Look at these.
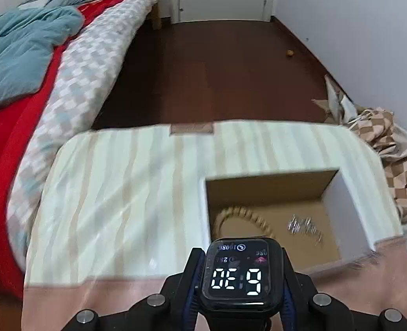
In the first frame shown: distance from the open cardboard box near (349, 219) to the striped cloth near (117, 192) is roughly 32.0 centimetres
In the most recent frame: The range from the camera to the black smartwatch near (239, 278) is 8.5 centimetres.
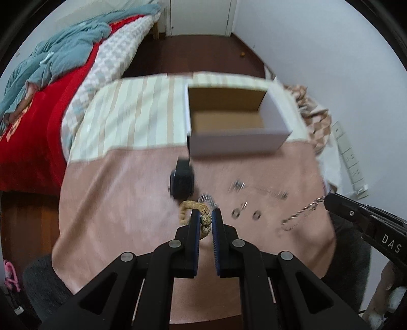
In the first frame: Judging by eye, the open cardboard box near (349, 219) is 25.1 centimetres from the camera.
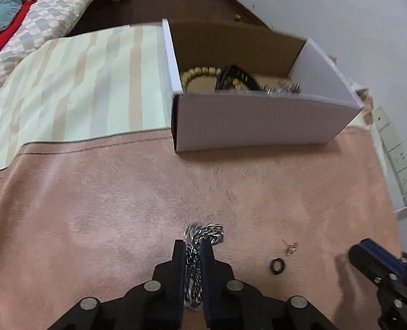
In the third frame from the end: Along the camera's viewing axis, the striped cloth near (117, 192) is 34.0 centimetres out.
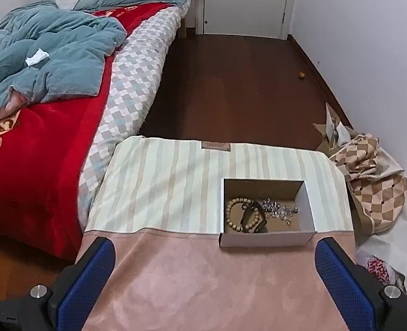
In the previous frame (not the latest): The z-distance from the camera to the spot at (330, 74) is 18.8 centimetres.
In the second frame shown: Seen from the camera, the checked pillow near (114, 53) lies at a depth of 43.8 centimetres.
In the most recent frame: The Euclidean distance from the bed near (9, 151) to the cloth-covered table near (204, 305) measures 64.3 centimetres.
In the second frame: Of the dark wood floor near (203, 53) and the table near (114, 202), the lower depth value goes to the table.
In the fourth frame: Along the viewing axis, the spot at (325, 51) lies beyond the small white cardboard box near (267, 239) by 111.1 centimetres.
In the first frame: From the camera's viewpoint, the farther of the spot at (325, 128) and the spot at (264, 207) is the spot at (325, 128).
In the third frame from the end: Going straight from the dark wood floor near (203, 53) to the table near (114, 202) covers 169.4 centimetres.
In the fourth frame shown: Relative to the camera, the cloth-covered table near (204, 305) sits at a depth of 39.8 centimetres.
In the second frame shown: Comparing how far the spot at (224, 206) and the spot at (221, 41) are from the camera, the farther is the spot at (221, 41).
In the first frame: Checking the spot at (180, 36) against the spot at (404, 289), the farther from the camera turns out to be the spot at (180, 36).
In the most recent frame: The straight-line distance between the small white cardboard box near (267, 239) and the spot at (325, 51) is 167.7 centimetres.
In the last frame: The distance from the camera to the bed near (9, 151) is 54.8 centimetres.
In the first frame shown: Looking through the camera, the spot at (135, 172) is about 36.0 centimetres away.
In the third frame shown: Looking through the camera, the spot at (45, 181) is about 14.5 centimetres away.
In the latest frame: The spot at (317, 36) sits 162.5 centimetres from the camera.
